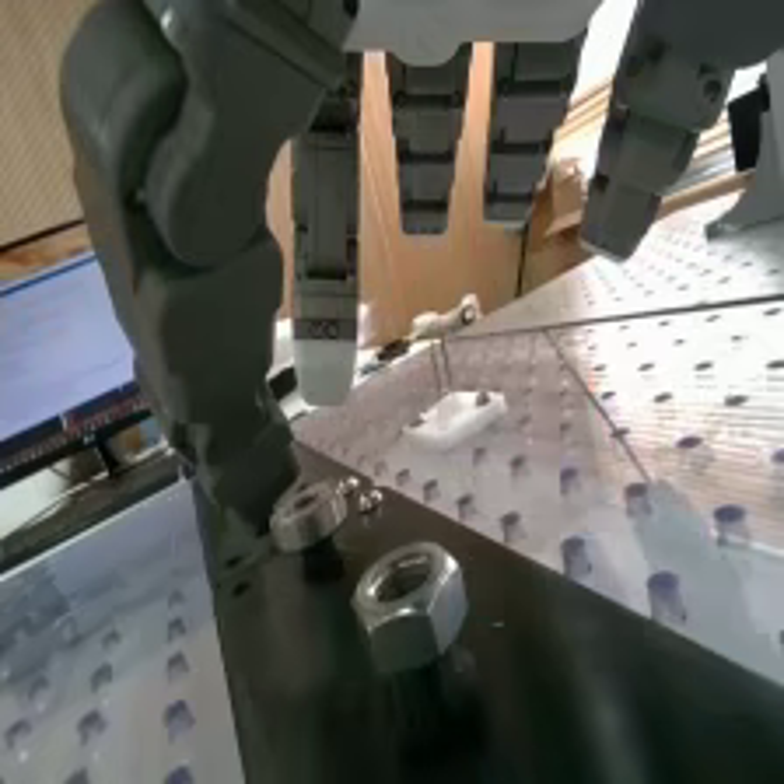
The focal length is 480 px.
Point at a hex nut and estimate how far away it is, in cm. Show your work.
Location: (411, 607)
Edge pixels: (361, 626), (462, 587)
Apparent size = sqrt((462 - 361)^2 + (626 - 587)^2) = 108 px
True size: about 1.8 cm
Depth = focal length * true size / apparent size = 480 * 1.8 / 108 = 8.0 cm
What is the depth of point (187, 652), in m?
0.154
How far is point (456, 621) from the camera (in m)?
0.083
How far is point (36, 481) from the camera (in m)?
1.103
